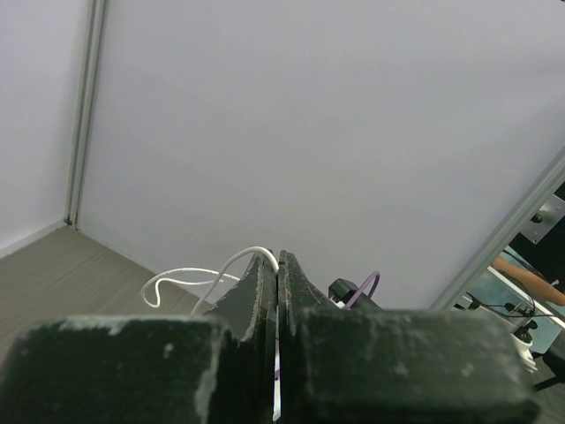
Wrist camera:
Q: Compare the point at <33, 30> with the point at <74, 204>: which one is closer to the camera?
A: The point at <33, 30>.
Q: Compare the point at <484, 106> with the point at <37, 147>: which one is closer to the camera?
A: The point at <484, 106>.
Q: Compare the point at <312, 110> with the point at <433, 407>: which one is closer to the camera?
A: The point at <433, 407>.
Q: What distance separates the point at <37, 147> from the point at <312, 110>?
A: 25.7 inches.
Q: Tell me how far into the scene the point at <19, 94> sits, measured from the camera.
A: 28.0 inches.
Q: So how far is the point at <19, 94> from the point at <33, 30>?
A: 5.1 inches.
